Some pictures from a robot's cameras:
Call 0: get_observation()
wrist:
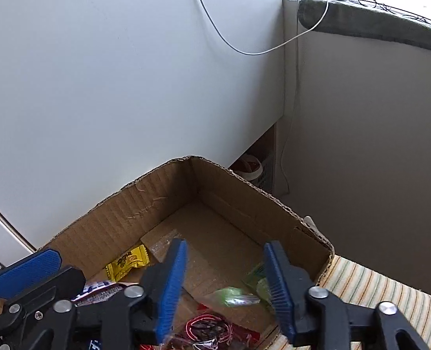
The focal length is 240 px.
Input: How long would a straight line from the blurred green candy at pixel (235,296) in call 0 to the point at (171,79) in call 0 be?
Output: It's about 271 mm.
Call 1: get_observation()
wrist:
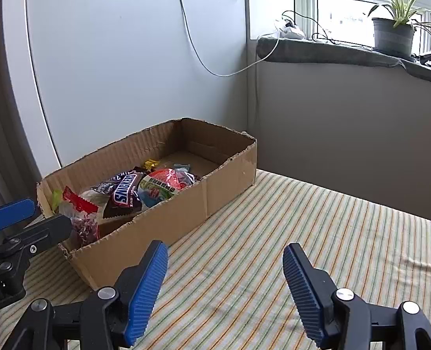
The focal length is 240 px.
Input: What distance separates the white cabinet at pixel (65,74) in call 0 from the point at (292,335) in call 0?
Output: Just about 266 mm.
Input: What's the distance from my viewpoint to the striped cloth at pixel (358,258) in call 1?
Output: 209 mm or so.
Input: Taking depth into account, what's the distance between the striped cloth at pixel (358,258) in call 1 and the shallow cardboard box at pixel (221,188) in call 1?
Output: Approximately 170 mm.
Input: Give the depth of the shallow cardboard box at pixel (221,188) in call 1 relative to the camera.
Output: Roughly 273 mm from the viewpoint.
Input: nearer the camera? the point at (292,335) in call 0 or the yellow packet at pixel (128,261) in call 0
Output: Going with the point at (292,335) in call 0.
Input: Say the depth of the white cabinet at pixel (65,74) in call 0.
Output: Around 193 mm.
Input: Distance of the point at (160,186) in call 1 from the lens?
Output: Approximately 232 mm.
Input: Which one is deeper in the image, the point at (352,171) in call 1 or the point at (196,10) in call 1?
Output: My answer is the point at (352,171) in call 1.
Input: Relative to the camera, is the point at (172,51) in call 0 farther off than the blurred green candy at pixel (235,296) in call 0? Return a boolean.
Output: True
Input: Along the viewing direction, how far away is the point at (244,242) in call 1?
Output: Somewhere near 246 mm.
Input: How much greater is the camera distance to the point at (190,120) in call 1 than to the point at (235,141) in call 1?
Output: About 53 mm further away.
